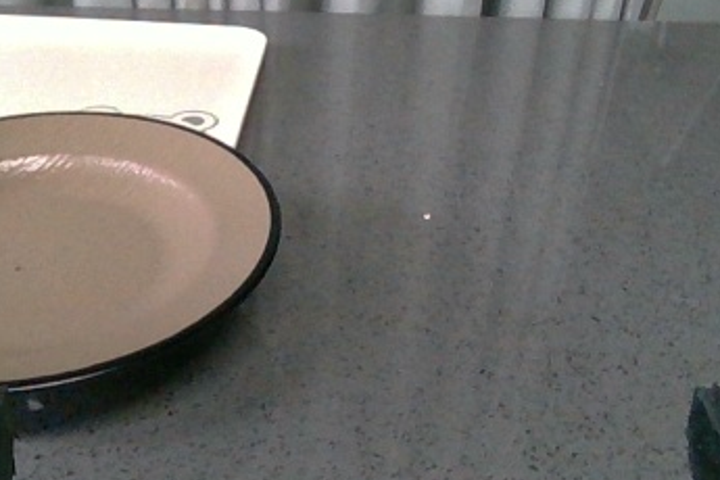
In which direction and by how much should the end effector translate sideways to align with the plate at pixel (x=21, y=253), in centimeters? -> That's 12.6 centimeters left.
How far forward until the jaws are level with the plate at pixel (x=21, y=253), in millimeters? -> Approx. 262 millimeters.
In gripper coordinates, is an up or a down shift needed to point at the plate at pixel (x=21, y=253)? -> Go down.
